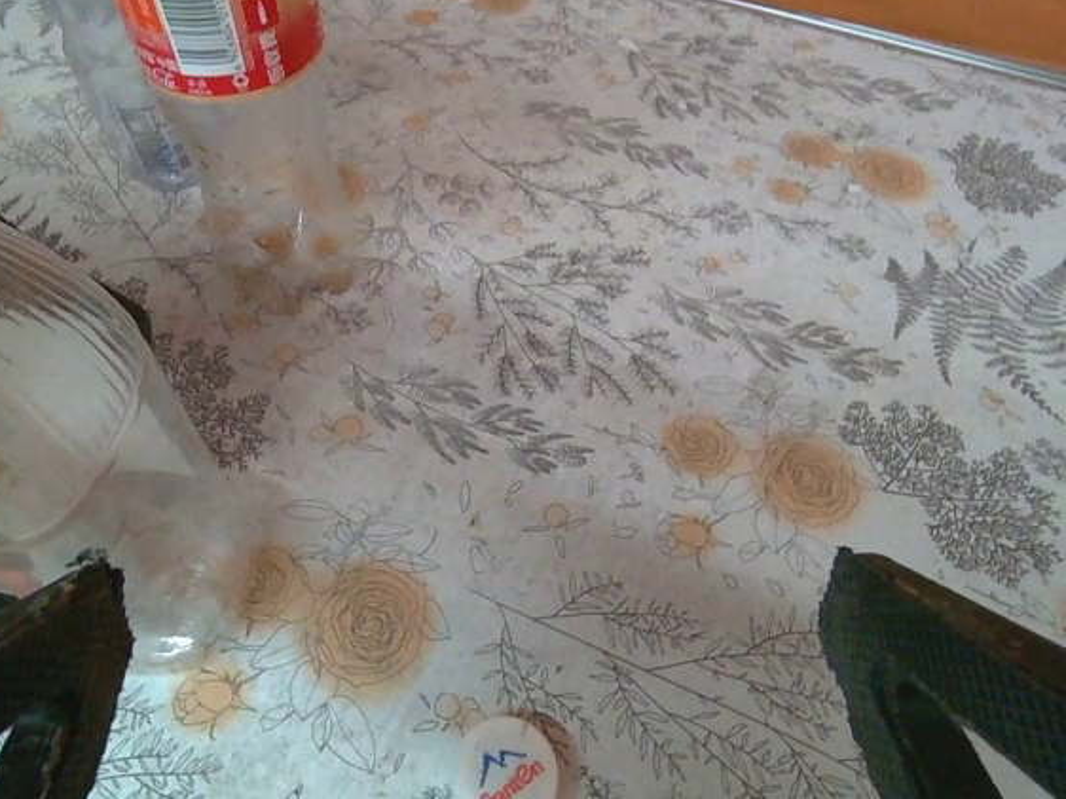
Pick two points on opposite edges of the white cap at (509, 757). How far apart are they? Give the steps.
Actual span ~ 2.8 cm
Edge pixels: (459, 757), (554, 757)
Apparent span = 554 - 459 = 95 px
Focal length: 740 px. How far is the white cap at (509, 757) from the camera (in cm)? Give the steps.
Depth = focal length * actual span / apparent span = 740 * 2.8 / 95 = 21.8 cm
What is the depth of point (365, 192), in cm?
37.7
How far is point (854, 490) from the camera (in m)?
0.280
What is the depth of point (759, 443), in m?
0.292
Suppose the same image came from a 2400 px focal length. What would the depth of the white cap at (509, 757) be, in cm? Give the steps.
Depth = focal length * actual span / apparent span = 2400 * 2.8 / 95 = 70.7 cm
